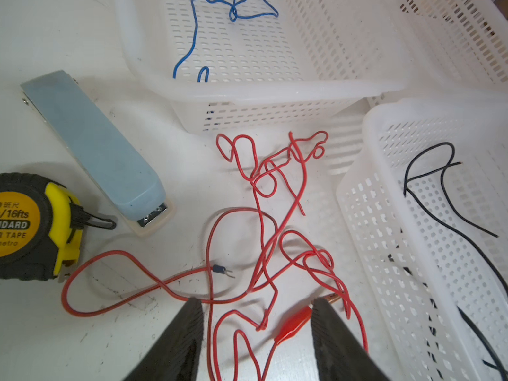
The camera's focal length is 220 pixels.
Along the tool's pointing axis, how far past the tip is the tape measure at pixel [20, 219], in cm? 6 centimetres
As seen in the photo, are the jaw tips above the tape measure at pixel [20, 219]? no
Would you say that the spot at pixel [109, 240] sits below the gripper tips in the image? no
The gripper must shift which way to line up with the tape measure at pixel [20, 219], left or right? left
